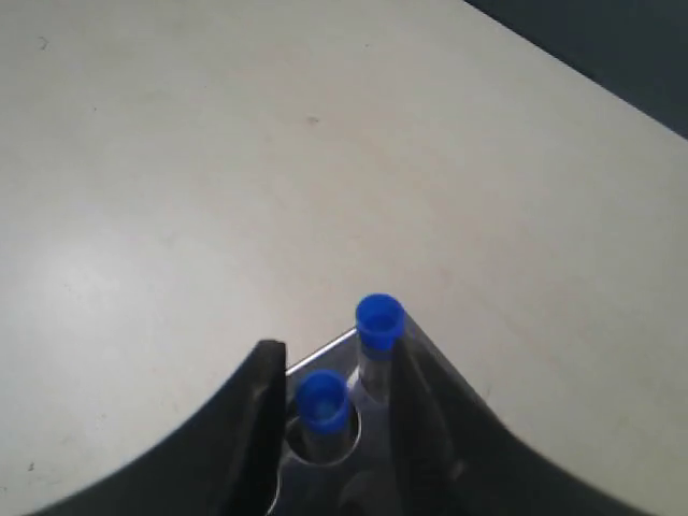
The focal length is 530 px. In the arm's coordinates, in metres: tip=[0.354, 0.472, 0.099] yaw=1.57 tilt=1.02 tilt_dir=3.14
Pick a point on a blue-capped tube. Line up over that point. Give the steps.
Blue-capped tube: at (381, 316)
Going straight down, the gripper lands at: (339, 385)
Error right in the image ≈ 0.010 m
Error up in the image ≈ 0.015 m
Image right, in the arm's axes = (cos(yaw), sin(yaw)) = (cos(1.57), sin(1.57)) = (0.001, 1.000)
Image up, in the arm's axes = (-sin(yaw), cos(yaw)) = (-1.000, 0.001)
Move = error right × image right + error up × image up = 0.010 × (0.001, 1.000) + 0.015 × (-1.000, 0.001) = (-0.015, 0.010) m
Goal = tip + move = (0.354, 0.472) + (-0.015, 0.010) = (0.339, 0.482) m
Length of the move = √((-0.015)² + 0.010²) = 0.018 m
Already lined up (within 0.02 m)? 0.018 < 0.02, so yes
